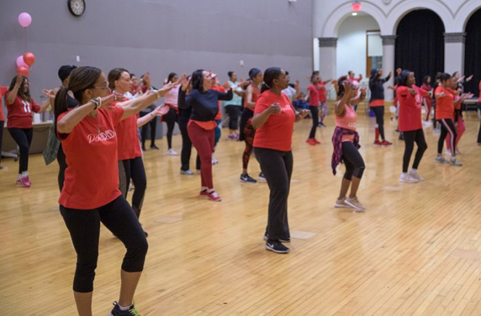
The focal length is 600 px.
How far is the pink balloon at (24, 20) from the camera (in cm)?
1131.2
